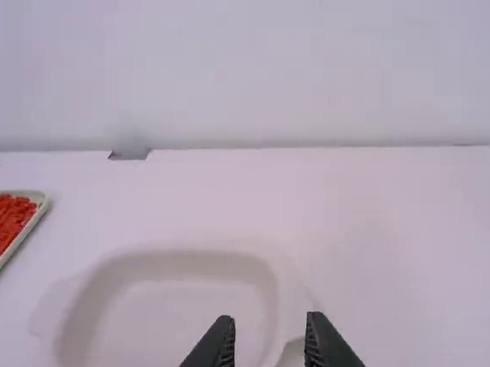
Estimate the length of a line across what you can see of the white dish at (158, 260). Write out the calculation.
Physical span ≈ 22.5 cm
Edge pixels: (31, 333), (305, 311)
Apparent span = √((305 − 31)² + (333 − 311)²) = 275 px
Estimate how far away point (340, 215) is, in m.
0.432
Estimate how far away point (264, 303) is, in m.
0.322
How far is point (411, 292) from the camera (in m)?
0.339
